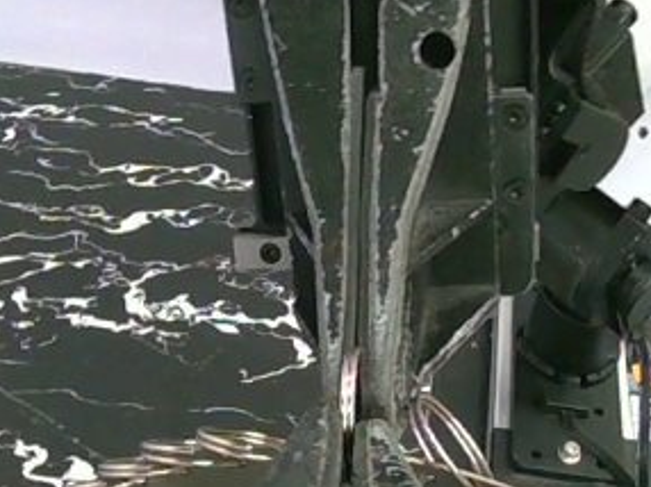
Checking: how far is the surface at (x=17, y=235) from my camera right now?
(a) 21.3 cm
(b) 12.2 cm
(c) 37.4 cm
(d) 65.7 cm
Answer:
(d) 65.7 cm
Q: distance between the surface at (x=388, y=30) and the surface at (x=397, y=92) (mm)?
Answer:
14 mm
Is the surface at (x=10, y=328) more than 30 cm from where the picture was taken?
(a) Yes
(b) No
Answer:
(a) Yes
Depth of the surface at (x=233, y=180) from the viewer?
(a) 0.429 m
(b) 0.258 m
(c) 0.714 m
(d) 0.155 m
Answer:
(c) 0.714 m
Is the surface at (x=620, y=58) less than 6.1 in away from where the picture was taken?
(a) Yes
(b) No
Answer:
(b) No
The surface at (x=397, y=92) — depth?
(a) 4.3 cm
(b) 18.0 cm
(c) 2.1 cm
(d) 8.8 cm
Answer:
(b) 18.0 cm
